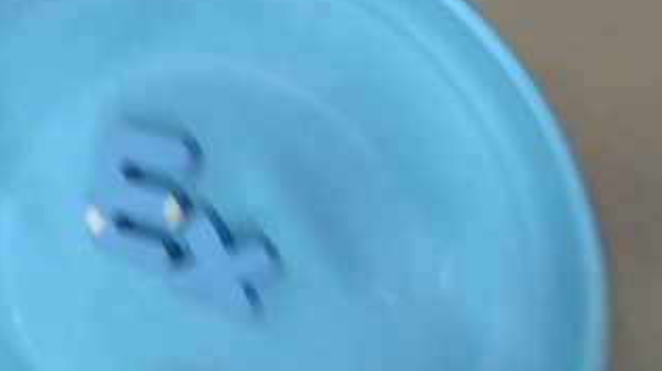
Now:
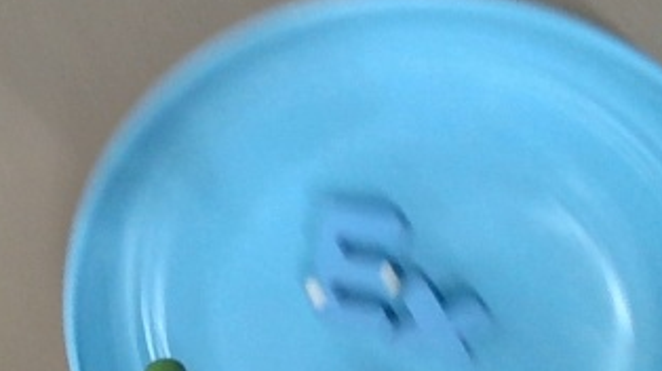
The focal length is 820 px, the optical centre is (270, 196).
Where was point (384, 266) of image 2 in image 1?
[168, 197]
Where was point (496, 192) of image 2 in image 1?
[297, 127]
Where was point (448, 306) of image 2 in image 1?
[234, 247]
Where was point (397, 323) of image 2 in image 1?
[179, 262]
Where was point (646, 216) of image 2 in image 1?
[448, 167]
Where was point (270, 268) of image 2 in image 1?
[57, 190]
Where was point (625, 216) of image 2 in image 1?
[427, 165]
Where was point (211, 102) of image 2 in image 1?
out of view
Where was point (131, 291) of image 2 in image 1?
out of view
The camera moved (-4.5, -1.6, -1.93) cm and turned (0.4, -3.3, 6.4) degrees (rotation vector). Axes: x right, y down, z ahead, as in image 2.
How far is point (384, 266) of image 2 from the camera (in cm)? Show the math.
Match in image 1: (168, 197)
Lens distortion: small
Corrected for the turn = (168, 197) rotated by (-0.4, 3.3, -6.4) degrees = (217, 211)
Disparity in x = 217 - 384 = -167 px
Pixels from centre = 217 - 270 = -53 px
Depth = (focal length * move right - pixels from centre * move ahead) / disparity = (820 * (-4.5) - (-53) * (-1.93)) / (-167) = (-3690 - 102.29) / (-167) = -3792.29 / (-167) = 22.7 cm
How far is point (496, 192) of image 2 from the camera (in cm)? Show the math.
Match in image 1: (297, 127)
Lens distortion: small
Corrected for the turn = (297, 127) rotated by (-0.4, 3.3, -6.4) degrees = (337, 127)
Disparity in x = 337 - 496 = -159 px
Pixels from centre = 337 - 270 = 67 px
Depth = (focal length * move right - pixels from centre * move ahead) / disparity = (820 * (-4.5) - 67 * (-1.93)) / (-159) = (-3690 - (-129.31)) / (-159) = -3560.69 / (-159) = 22.4 cm
